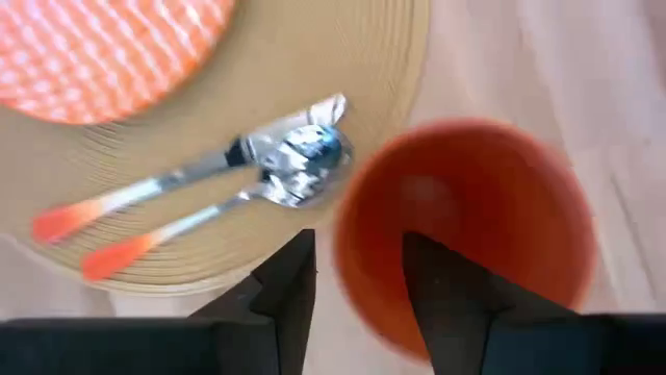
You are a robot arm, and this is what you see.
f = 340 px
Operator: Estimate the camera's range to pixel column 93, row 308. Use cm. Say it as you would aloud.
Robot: Twenty-three centimetres.
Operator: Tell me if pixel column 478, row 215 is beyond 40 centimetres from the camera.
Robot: No.
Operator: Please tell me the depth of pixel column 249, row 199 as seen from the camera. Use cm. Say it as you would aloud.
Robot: Twenty-two centimetres.
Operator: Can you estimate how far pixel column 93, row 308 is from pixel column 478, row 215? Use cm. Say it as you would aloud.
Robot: Twenty-six centimetres.
